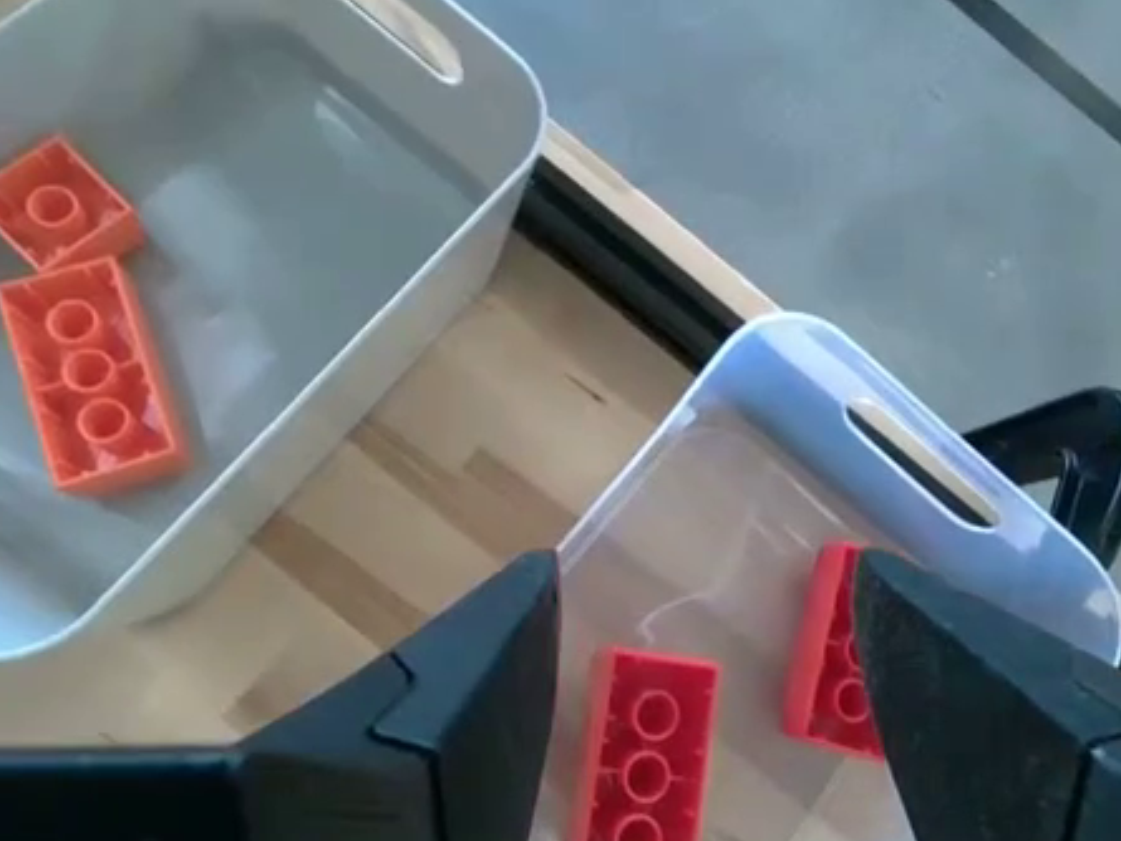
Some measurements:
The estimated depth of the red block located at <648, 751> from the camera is 0.24 m.
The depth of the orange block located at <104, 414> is 0.23 m.
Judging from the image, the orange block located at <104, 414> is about 0.07 m long.
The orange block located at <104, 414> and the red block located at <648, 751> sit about 0.19 m from each other.
